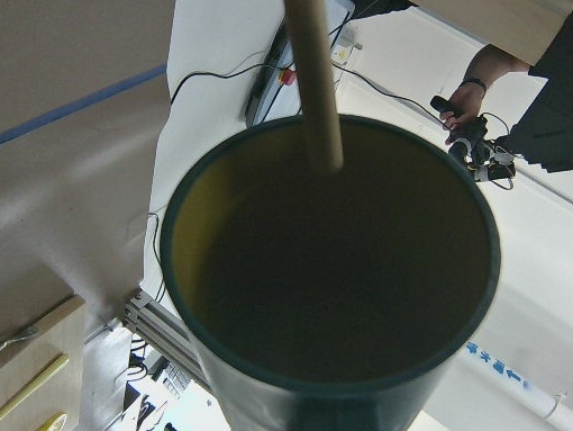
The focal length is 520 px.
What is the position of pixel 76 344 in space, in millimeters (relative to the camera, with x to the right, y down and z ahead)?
(-263, 162, 661)

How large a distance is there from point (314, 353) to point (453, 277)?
2.44 inches

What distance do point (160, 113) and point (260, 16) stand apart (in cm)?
35.1

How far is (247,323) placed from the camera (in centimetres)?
17.0

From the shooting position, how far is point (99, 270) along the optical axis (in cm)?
63.0

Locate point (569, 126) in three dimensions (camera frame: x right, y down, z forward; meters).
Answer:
(0.499, -0.157, 0.915)

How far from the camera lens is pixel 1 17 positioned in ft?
1.070

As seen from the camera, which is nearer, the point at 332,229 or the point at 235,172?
the point at 235,172

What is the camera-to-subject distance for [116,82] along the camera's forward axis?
45.6 cm

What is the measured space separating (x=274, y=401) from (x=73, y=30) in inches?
14.41

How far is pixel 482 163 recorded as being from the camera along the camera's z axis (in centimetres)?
108.8

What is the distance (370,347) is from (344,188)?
56mm

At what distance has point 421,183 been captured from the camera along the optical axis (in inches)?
5.12

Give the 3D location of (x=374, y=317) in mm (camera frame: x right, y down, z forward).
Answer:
(28, 33, 167)

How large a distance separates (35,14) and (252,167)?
28.9 centimetres

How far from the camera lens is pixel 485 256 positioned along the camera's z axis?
114mm

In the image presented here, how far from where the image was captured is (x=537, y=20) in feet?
2.793

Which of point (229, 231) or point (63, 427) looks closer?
point (229, 231)

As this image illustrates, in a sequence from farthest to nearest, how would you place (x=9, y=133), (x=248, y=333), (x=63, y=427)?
(x=63, y=427)
(x=9, y=133)
(x=248, y=333)

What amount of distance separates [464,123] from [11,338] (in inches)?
37.57

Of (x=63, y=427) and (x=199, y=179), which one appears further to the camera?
(x=63, y=427)

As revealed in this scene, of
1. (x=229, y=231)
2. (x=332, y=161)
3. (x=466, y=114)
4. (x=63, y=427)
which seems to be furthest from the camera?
(x=466, y=114)

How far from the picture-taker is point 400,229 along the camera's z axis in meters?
0.143
